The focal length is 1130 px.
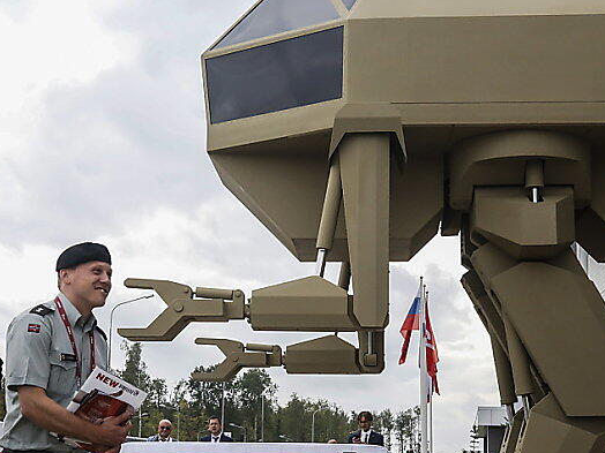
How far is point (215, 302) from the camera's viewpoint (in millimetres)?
5672

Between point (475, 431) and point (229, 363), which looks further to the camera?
point (475, 431)

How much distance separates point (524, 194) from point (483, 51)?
0.82m

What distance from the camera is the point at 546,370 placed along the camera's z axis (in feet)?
19.7

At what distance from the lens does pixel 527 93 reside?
19.6 feet

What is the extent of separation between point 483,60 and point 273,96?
3.93ft

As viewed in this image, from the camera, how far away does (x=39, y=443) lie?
4.33 meters

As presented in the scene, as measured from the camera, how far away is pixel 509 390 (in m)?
7.06

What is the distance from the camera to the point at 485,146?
20.0ft

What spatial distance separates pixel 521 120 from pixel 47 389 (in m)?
2.91

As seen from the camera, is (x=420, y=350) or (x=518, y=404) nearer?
(x=518, y=404)

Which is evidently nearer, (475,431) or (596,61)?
(596,61)

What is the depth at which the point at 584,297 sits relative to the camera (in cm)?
610

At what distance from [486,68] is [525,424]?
6.40 feet

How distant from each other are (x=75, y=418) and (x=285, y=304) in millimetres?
1674

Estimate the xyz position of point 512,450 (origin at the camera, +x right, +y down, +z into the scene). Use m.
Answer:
(1.24, 1.33, 6.73)

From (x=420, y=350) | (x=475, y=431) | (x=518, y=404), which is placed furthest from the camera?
(x=475, y=431)

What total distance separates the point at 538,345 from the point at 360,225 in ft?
3.76

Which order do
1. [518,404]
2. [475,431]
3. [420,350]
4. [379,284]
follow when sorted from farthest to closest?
[475,431] > [420,350] > [518,404] > [379,284]

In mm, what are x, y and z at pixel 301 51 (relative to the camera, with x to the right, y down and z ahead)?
(-4, -972, 6254)

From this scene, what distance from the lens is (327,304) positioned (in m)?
5.65

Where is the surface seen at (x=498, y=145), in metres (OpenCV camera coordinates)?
(1.04, -0.43, 6.04)

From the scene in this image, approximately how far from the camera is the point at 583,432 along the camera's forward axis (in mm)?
6037
